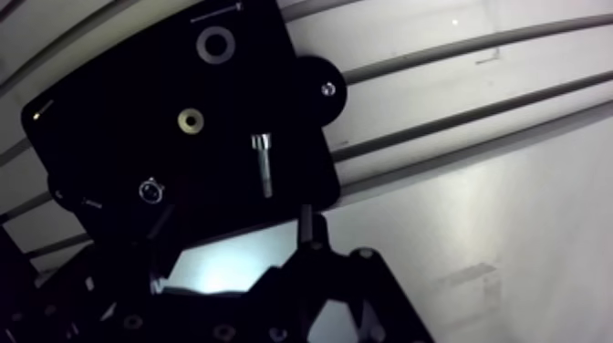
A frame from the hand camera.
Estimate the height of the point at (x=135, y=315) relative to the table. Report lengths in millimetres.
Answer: Its height is 155 mm.
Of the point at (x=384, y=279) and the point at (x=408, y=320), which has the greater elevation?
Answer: The point at (x=408, y=320) is higher.
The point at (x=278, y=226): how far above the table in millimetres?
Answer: Its height is 0 mm.
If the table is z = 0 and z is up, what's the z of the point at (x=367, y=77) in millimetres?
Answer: It's 0 mm up.
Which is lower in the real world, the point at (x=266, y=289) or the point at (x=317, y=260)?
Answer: The point at (x=317, y=260) is lower.
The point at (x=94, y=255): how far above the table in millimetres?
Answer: Its height is 116 mm.
